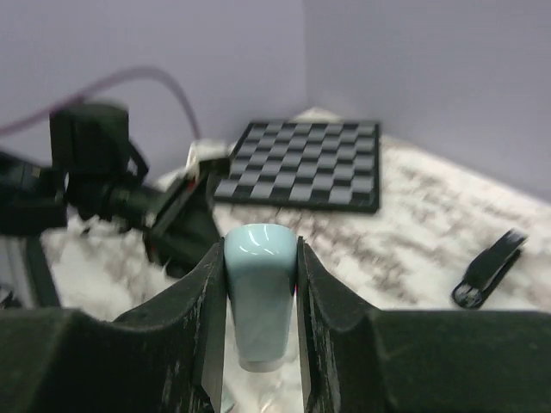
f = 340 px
**Question:** How far off is point (448, 253) from whoever took this picture?
A: 2.1 inches
B: 9.2 inches
C: 19.1 inches
D: 4.4 inches
**Answer:** C

**Question:** Determine whether point (111, 81) is located at a distance greater than 32 inches from the camera.
A: Yes
B: No
**Answer:** B

**Question:** Out of point (68, 147) and point (506, 260), which one is the farther away?
A: point (506, 260)
B: point (68, 147)
**Answer:** A

**Question:** Which one is less deep in the scene, point (326, 204) or point (239, 323)?
A: point (239, 323)
B: point (326, 204)
**Answer:** A

**Question:** Checking: how far is point (312, 208) from my camera right now?
A: 46.5 inches
B: 22.9 inches
**Answer:** B

